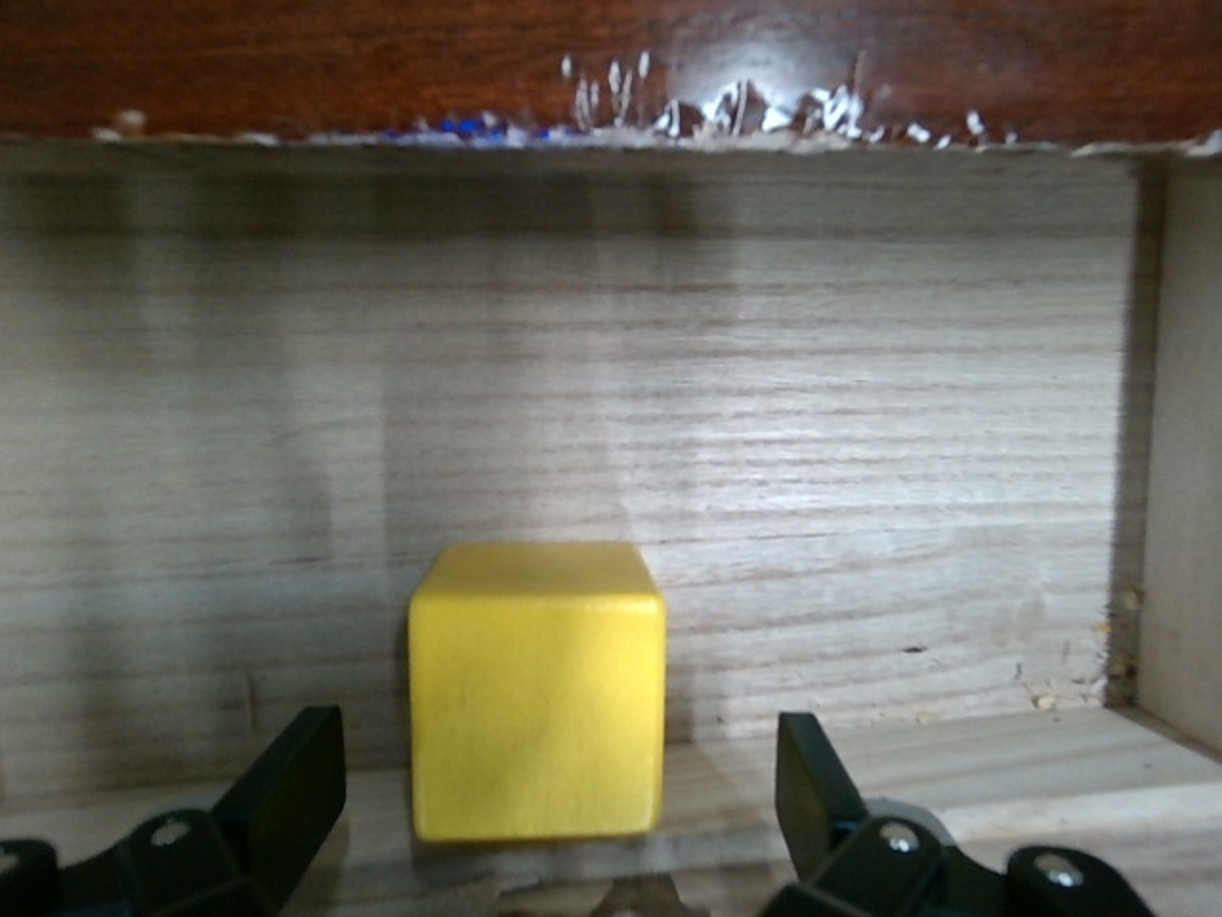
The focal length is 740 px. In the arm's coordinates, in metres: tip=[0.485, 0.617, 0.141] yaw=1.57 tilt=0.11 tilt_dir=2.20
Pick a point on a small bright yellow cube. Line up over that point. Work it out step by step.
Small bright yellow cube: at (539, 686)
Going straight down, the gripper lands at: (567, 730)
Gap right in the picture ~ -0.006 m
Gap up in the picture ~ 0.017 m
Picture right, in the arm's axes = (cos(yaw), sin(yaw)) = (cos(1.57), sin(1.57)) = (0.001, 1.000)
Picture up, in the arm's axes = (-sin(yaw), cos(yaw)) = (-1.000, 0.001)
Move = gap right * picture right + gap up * picture up = -0.006 * (0.001, 1.000) + 0.017 * (-1.000, 0.001) = (-0.017, -0.006) m
New position = tip + move = (0.485, 0.617) + (-0.017, -0.006) = (0.468, 0.611) m
Length of the move = sqrt((-0.017)**2 + (-0.006)**2) = 0.018 m
Lined up to begin with (within 0.02 m)? 0.018 < 0.02, so yes
